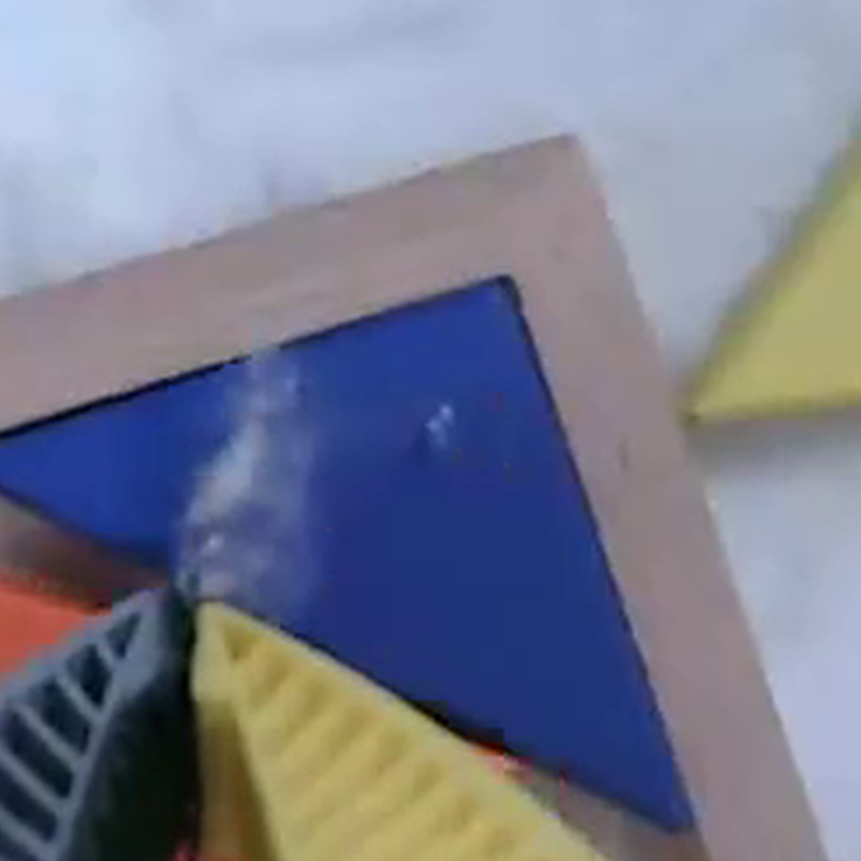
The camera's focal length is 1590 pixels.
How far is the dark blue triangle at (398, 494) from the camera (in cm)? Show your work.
True size ≈ 3.0 cm
Edges: (321, 646), (506, 285)
Apparent size = √((506 - 321)² + (646 - 285)²) = 406 px
Distance from the camera = focal length · true size / apparent size = 1590 · 3.0 / 406 = 11.7 cm
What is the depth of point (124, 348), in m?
0.12
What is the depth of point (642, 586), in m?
0.12
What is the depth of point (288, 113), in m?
0.12
